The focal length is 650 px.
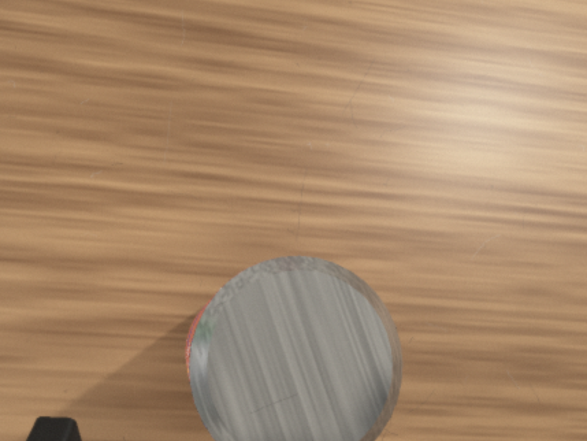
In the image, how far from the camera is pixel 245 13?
1.022ft

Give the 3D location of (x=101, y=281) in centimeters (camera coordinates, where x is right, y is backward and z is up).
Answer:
(-8.2, -28.0, -2.6)

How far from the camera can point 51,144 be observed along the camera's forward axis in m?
0.29

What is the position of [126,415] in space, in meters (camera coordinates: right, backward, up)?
(-0.070, -0.272, -0.082)

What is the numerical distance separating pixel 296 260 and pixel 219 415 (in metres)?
0.04

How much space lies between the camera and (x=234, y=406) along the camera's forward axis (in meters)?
0.15

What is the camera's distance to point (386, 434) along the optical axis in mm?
289

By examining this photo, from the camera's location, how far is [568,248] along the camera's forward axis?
31.9 centimetres

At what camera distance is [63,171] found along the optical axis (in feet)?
0.93

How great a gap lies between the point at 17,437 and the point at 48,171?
11.1 centimetres

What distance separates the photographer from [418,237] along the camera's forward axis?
0.31 m

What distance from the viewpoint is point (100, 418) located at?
0.887ft

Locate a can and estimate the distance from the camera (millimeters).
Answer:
(294, 364), 155 millimeters
